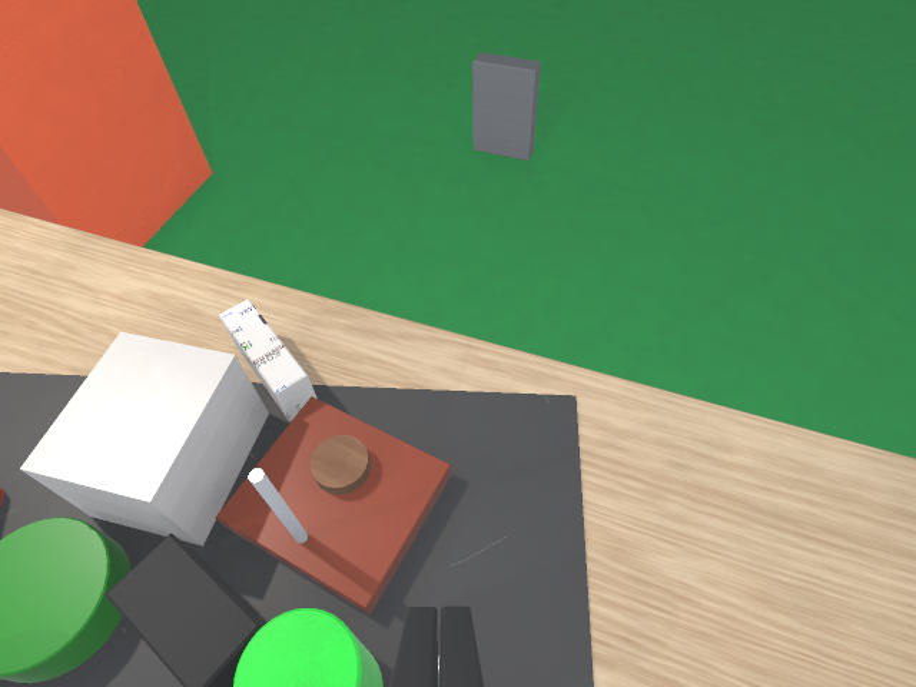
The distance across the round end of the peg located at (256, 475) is 0.5 centimeters.
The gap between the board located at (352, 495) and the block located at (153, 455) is 0.5 centimeters.
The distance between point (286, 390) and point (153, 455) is 6.6 centimeters.
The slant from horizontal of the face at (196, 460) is 90°.
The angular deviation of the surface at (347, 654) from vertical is 89°.
